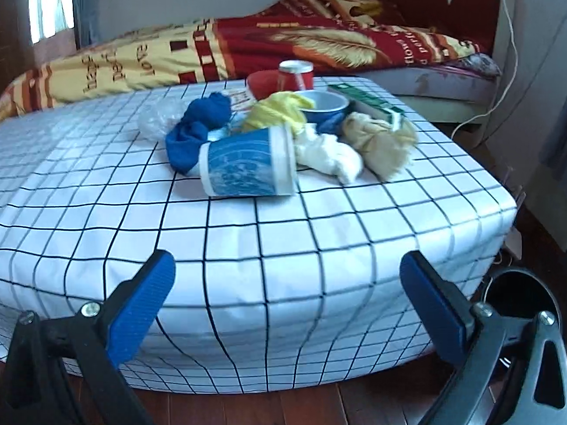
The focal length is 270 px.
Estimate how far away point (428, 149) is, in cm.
33.7
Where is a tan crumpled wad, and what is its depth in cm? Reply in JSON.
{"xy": [385, 139], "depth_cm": 27.1}
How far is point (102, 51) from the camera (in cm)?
55.3
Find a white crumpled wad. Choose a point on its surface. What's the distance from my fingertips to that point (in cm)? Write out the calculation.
Where the fingertips would meet: pixel (284, 244), depth ≈ 13.1 cm
White crumpled wad: pixel (331, 157), depth ≈ 27.2 cm
Forward = object depth - fingertip depth = 27.2 - 13.1 = 14.1 cm
Right of the fingertips ≈ 4.8 cm
Down from the fingertips ≈ -5.3 cm
Total distance = √(forward² + right² + down²) = √(14.1² + 4.8² + (-5.3)²) = 15.8 cm
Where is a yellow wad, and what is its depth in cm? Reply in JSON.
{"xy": [279, 108], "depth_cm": 28.2}
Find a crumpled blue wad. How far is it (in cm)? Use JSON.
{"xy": [201, 126], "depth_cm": 30.7}
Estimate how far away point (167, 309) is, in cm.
17.6
